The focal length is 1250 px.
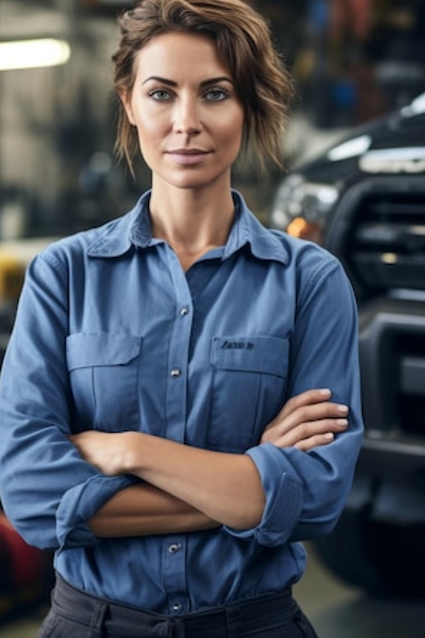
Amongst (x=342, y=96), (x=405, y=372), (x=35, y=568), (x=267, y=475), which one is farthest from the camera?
(x=342, y=96)

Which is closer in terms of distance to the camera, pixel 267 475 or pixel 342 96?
pixel 267 475

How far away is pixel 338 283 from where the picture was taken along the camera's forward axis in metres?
1.57

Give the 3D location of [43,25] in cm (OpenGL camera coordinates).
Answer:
(-187, 326, -1376)

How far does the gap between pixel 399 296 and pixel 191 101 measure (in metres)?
2.14

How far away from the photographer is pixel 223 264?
154cm

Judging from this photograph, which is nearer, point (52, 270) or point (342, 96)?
point (52, 270)

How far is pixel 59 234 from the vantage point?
1151cm

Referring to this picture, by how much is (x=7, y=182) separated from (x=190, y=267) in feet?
37.8

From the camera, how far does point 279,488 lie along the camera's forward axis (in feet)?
4.79

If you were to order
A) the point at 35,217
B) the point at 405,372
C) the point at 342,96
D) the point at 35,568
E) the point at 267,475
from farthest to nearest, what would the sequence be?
the point at 35,217 → the point at 342,96 → the point at 35,568 → the point at 405,372 → the point at 267,475

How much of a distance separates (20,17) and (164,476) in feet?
43.9

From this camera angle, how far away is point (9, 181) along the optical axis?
42.5ft

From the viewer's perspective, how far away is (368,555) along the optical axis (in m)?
4.18

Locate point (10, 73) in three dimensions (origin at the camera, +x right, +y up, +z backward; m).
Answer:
(-2.27, 2.76, -13.98)

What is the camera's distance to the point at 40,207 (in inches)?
481

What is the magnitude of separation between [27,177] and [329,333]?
12.4m

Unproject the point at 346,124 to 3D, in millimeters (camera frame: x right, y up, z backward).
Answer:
(1003, 1460, -9326)

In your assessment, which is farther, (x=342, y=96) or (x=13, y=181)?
(x=13, y=181)

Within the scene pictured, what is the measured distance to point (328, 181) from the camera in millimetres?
3669

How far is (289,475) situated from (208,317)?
0.69 feet

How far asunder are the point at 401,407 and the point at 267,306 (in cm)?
189

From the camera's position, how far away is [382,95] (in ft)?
27.6
